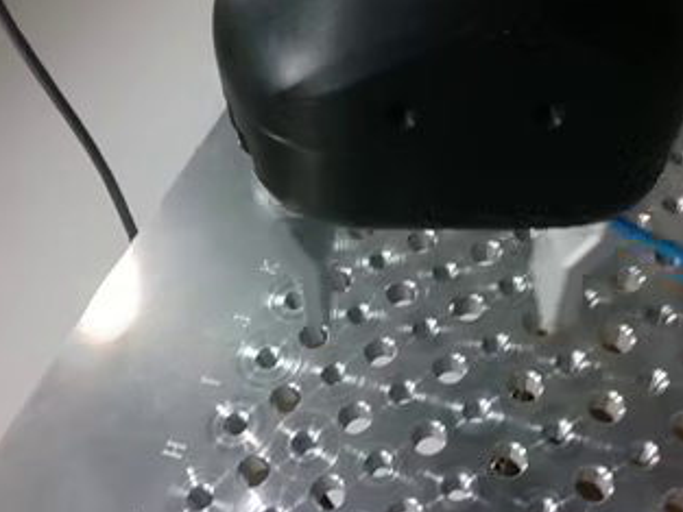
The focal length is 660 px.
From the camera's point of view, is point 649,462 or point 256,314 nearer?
point 649,462

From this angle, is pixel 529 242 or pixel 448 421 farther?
pixel 529 242

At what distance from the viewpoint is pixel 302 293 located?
0.654 ft

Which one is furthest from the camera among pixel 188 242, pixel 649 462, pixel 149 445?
pixel 188 242

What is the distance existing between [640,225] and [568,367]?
5.3 centimetres

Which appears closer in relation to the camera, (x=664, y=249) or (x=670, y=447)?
(x=670, y=447)

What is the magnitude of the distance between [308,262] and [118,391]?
0.07m

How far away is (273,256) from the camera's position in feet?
0.69

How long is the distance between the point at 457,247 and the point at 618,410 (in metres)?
0.07

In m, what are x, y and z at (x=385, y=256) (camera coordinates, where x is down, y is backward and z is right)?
(0.000, -0.202, 0.013)

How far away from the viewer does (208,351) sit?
0.19 meters

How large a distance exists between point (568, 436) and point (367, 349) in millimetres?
58

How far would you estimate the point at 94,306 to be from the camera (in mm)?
210

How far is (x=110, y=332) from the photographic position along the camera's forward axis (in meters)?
0.20

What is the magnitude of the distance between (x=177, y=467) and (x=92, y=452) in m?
0.03

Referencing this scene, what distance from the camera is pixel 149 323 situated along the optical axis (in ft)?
0.67

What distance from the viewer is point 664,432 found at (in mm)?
155

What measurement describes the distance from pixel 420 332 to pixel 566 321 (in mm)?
40

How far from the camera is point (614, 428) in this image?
158mm

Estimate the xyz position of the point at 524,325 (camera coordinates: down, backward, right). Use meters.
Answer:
(0.019, -0.180, 0.051)

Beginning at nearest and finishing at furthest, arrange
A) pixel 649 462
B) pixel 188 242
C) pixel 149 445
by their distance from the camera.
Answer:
pixel 649 462, pixel 149 445, pixel 188 242

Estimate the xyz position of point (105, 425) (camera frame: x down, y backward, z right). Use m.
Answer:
(0.046, -0.184, -0.064)

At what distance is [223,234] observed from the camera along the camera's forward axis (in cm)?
21.9
